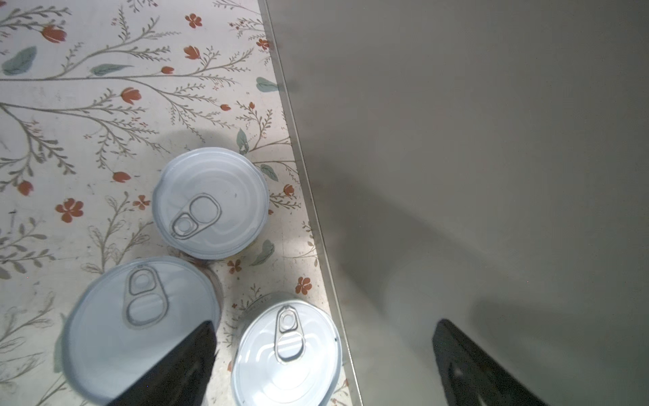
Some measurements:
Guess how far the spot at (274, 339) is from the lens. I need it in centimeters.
15.3cm from the camera.
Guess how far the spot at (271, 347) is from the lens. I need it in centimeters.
15.2cm from the camera.
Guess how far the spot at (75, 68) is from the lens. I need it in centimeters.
19.9cm from the camera.
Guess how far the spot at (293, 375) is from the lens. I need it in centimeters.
15.3cm from the camera.
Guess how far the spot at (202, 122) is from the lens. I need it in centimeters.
22.8cm from the camera.
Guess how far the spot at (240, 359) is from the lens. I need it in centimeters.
14.5cm from the camera.
